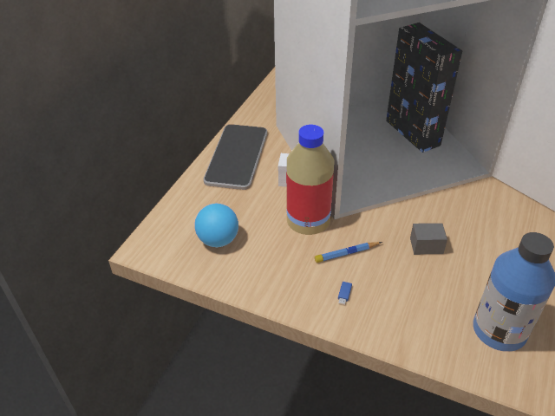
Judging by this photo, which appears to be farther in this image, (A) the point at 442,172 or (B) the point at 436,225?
(A) the point at 442,172

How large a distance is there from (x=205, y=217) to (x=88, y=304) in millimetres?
531

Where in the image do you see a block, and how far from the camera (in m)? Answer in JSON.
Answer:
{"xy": [428, 238], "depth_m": 0.730}

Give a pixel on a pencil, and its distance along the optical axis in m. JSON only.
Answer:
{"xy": [345, 251], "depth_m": 0.745}

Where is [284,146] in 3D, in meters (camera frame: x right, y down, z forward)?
(0.010, -0.096, 0.916)

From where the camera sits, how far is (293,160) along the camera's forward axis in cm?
71.3

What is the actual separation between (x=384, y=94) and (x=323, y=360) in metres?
0.85

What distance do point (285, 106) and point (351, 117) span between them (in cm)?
13.4

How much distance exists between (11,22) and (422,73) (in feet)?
1.86

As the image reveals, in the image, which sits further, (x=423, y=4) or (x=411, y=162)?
(x=411, y=162)

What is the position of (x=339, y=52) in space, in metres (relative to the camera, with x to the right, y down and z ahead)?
(0.068, -0.171, 0.641)

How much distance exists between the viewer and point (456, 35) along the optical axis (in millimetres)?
844

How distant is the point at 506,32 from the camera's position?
743mm

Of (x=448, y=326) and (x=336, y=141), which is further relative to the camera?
(x=336, y=141)

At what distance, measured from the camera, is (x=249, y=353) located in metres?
1.61

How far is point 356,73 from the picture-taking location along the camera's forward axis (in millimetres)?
943

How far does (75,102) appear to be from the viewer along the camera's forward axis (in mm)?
948

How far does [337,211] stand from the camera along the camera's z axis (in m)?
0.79

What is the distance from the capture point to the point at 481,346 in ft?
2.14
